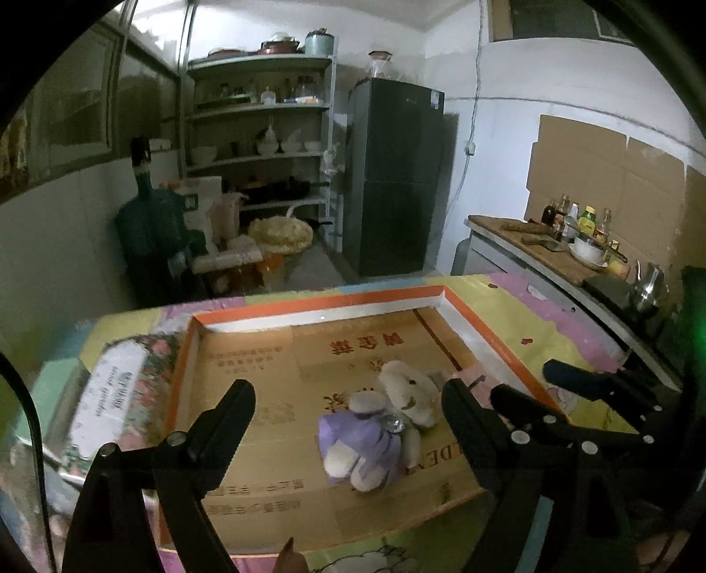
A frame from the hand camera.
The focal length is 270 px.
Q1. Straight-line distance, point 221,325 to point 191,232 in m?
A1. 0.999 metres

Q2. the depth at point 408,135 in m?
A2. 1.490 metres

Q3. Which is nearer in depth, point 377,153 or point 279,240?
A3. point 279,240

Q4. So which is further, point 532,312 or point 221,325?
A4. point 532,312

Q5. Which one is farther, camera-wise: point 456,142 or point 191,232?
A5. point 456,142

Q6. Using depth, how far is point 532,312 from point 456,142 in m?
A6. 1.870 metres

